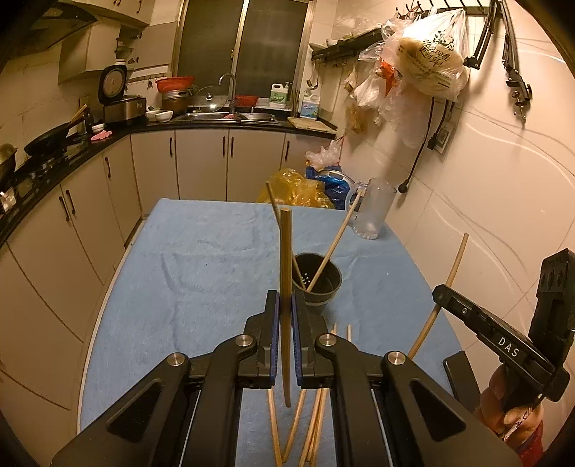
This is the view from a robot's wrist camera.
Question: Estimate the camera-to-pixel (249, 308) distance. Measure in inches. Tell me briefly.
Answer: I'd estimate 14.3 inches.

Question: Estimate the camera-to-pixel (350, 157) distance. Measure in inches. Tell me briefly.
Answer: I'd estimate 46.2 inches.

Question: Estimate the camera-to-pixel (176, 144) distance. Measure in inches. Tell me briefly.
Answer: I'd estimate 49.2 inches.

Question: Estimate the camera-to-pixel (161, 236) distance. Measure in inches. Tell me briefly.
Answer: I'd estimate 17.9 inches.

